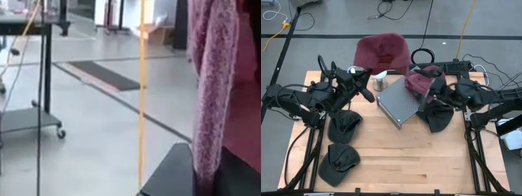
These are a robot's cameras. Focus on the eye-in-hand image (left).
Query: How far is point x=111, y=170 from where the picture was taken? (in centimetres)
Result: The distance between the lens and point x=111, y=170 is 286.4 cm.
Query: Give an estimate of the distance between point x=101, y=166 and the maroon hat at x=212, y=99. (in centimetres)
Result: The actual distance between point x=101, y=166 and the maroon hat at x=212, y=99 is close to 286.1 cm.
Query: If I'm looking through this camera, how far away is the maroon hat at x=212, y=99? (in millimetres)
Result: The estimated depth of the maroon hat at x=212, y=99 from the camera is 82 mm.
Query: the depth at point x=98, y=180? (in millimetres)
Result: Along the camera's viewing axis, point x=98, y=180 is 2725 mm out.
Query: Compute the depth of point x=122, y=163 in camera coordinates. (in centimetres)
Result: Point x=122, y=163 is at a depth of 298.1 cm.
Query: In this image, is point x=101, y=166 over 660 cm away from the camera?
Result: No
